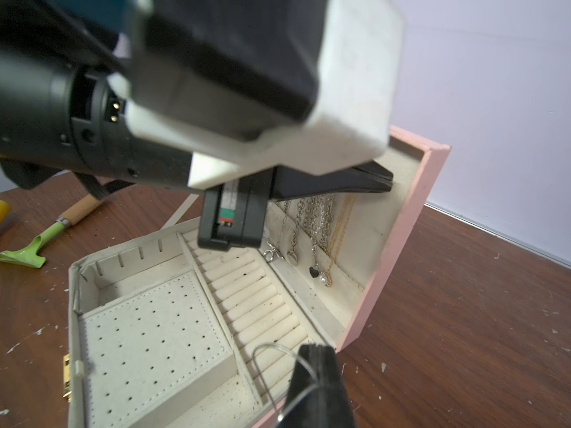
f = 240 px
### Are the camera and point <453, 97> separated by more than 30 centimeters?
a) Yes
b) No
a)

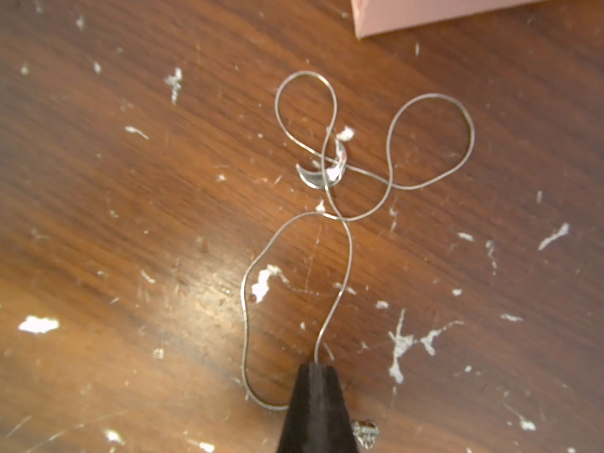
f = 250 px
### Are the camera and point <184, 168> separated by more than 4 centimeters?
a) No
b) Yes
b)

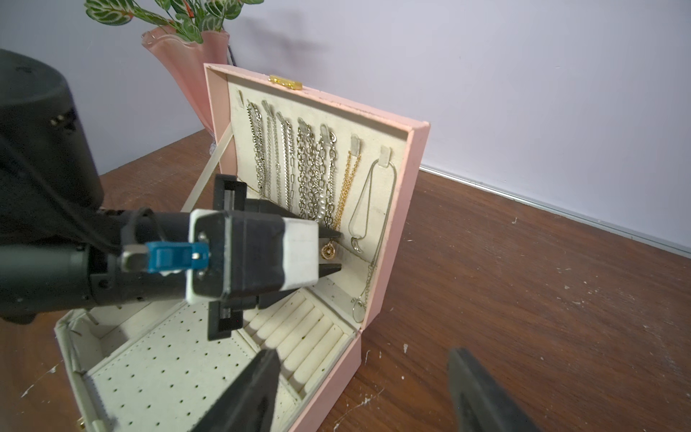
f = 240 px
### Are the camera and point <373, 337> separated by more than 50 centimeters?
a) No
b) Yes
a)

